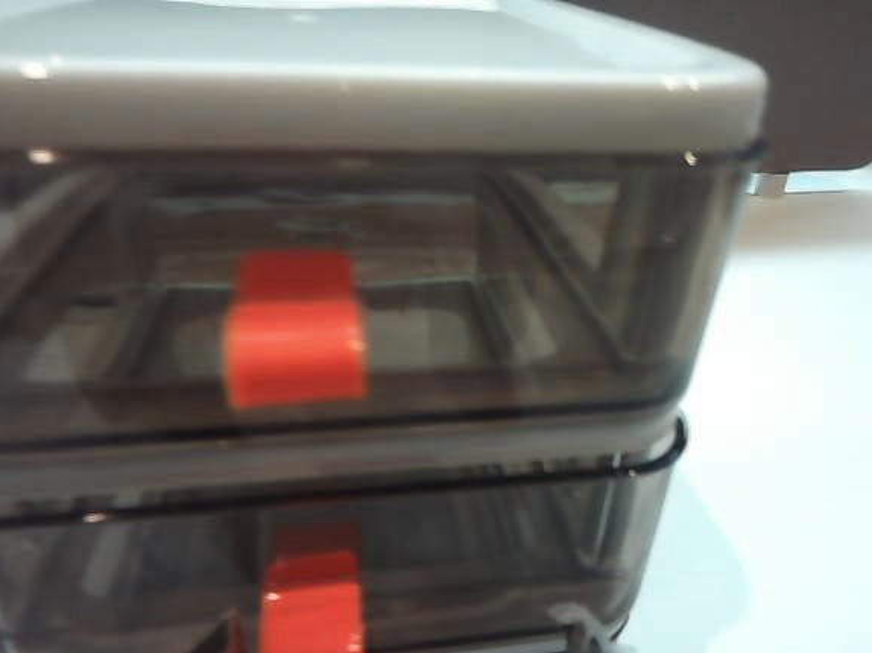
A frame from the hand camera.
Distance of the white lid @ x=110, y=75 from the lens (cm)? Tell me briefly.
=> Approximately 8.4cm.
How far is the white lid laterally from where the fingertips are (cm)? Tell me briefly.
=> Probably 3.5cm to the left.
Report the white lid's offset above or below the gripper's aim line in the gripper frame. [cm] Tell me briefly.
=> That's 6.9cm up, gripper frame.
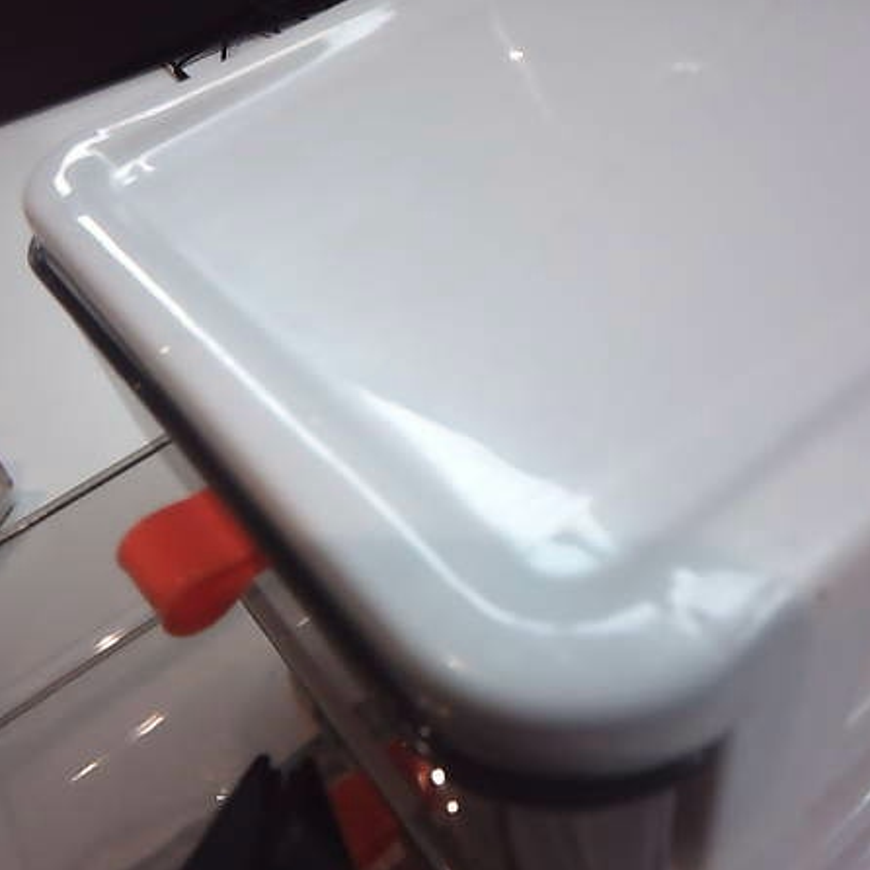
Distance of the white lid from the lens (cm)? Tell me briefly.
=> Approximately 10.2cm.
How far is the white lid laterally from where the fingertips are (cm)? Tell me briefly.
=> Probably 2.3cm to the right.
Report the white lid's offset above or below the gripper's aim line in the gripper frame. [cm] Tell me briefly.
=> That's 4.6cm up, gripper frame.
